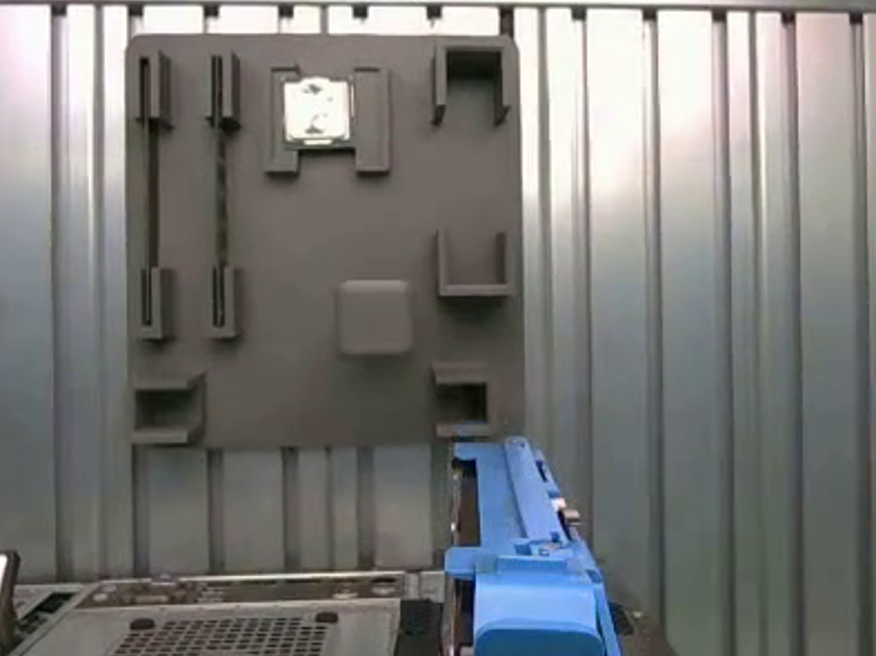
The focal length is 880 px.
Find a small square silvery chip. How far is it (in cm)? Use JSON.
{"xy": [316, 103], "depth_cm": 45.1}
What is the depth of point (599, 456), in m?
0.48
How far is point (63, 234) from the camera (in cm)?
46.1
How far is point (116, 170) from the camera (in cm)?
46.3
